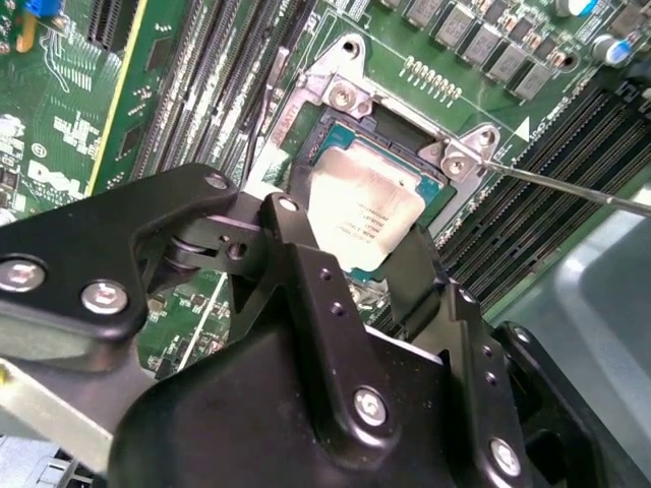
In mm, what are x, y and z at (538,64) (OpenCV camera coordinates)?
(67, -55, 124)

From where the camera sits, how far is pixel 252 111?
0.452 ft

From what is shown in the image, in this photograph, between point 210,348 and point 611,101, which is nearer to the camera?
point 611,101

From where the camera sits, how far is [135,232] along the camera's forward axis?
8.0cm

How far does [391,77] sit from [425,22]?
0.062 feet

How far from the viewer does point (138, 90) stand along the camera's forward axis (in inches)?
4.55

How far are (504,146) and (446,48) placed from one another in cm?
4.1

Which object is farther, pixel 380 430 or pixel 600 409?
pixel 600 409

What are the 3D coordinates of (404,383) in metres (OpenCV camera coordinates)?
(0.016, 0.029, 0.083)

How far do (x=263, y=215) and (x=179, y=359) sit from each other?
0.134 meters

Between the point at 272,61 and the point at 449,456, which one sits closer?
the point at 449,456

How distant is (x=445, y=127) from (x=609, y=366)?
0.099 metres

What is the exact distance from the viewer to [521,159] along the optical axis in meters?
0.145

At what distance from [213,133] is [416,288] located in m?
0.088

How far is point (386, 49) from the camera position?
12.7cm

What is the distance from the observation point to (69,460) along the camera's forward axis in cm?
22.6

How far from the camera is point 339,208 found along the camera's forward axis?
148 millimetres

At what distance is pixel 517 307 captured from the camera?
0.179 meters

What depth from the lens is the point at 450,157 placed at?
0.139 metres

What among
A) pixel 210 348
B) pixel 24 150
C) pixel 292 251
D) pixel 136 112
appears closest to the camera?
pixel 292 251

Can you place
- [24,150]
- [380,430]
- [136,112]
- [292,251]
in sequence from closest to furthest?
[380,430]
[292,251]
[136,112]
[24,150]

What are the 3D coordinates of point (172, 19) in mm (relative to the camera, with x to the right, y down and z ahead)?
(-43, -63, 113)
